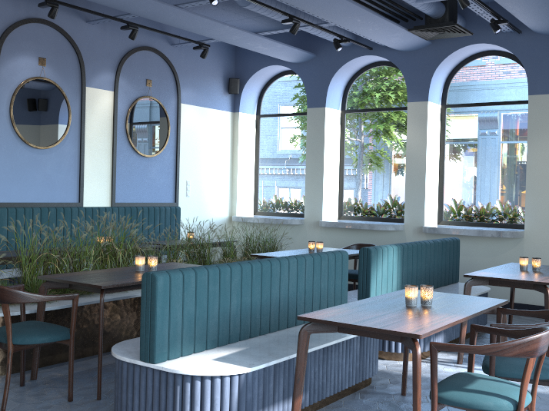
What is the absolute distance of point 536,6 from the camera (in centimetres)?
707

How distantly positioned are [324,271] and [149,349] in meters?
1.83

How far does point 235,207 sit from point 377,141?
253 centimetres

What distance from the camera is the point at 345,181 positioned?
1051cm

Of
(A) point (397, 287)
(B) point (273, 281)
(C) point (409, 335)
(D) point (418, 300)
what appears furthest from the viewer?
(A) point (397, 287)

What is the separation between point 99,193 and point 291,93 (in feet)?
12.4

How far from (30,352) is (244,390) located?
2205 millimetres

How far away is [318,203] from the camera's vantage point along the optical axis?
33.5ft

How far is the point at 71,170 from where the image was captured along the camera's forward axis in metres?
8.45

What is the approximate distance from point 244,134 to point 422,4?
13.6 feet

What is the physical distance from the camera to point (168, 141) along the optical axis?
32.3 feet

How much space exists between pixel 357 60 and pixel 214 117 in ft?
7.87

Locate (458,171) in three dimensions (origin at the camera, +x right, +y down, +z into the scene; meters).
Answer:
(2.55, -0.47, 9.51)

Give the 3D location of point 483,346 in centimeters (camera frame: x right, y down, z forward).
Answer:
(97, 65, 320)

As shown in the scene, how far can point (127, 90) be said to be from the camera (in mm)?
9157

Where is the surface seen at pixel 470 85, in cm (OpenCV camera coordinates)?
(268, -165, 942)

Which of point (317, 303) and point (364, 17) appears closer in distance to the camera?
point (317, 303)

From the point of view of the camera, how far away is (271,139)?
445 inches

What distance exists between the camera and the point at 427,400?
4.74 metres

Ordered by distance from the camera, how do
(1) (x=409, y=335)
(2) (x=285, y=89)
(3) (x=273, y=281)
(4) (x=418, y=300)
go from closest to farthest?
(1) (x=409, y=335), (4) (x=418, y=300), (3) (x=273, y=281), (2) (x=285, y=89)

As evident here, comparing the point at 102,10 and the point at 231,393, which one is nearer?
the point at 231,393

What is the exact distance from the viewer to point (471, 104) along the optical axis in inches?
369

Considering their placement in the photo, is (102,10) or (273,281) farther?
(102,10)
